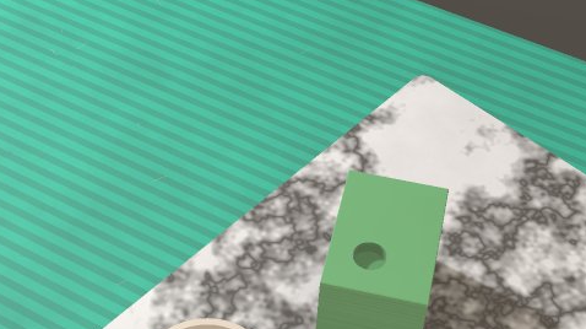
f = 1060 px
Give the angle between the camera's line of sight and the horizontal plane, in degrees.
49 deg
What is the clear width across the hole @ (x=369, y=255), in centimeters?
2.0 cm
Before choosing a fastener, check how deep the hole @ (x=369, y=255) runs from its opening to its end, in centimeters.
0.9 cm
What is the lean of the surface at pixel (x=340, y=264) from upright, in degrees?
90 deg
